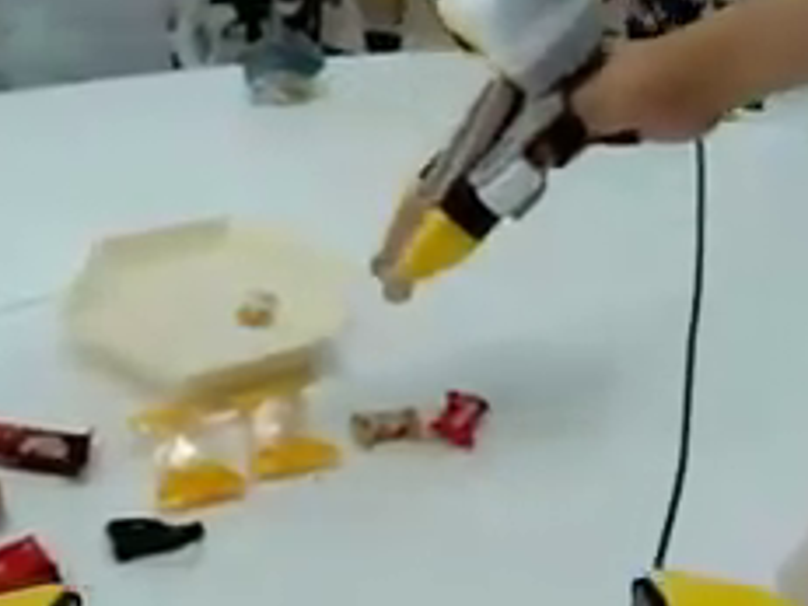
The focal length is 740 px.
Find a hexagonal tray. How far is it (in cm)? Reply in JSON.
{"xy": [155, 299], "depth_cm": 56.3}
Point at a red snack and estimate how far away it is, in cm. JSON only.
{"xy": [15, 569], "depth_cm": 32.2}
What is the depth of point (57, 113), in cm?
96.1
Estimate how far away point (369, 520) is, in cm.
39.3
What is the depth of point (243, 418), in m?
0.455
